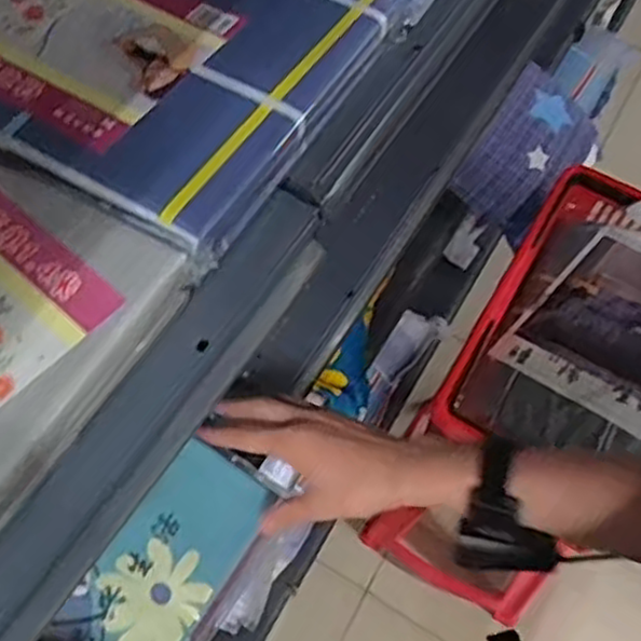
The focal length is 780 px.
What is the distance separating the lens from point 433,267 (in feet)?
5.268

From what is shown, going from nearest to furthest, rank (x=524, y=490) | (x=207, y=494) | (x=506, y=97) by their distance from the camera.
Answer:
1. (x=524, y=490)
2. (x=207, y=494)
3. (x=506, y=97)

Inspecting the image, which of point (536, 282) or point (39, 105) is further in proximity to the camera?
point (536, 282)

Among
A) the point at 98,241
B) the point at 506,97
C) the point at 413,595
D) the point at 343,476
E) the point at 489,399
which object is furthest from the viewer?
the point at 413,595

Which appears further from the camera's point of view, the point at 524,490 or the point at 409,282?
the point at 409,282

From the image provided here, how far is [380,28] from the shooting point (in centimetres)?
48.9

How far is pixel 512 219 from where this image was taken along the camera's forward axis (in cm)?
132.1

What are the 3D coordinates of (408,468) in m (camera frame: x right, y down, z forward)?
(0.062, 0.105, 0.560)

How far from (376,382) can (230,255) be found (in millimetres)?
1060

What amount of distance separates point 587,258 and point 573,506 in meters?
0.647

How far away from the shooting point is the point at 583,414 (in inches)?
37.74

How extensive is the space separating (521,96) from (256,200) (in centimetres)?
95.0

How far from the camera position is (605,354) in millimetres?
1002

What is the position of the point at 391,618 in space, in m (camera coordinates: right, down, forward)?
(0.133, 0.568, 1.517)

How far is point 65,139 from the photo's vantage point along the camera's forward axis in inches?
16.22

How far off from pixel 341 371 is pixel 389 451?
20.87 inches

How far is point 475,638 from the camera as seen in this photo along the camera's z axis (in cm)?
150.3

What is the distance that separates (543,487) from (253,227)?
25.2 centimetres

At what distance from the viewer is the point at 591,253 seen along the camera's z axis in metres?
1.091

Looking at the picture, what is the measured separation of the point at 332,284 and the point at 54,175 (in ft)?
2.155

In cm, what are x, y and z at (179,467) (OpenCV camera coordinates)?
(-12.2, 12.7, 66.9)

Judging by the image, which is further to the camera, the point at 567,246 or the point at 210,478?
the point at 567,246

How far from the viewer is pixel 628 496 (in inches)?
19.54
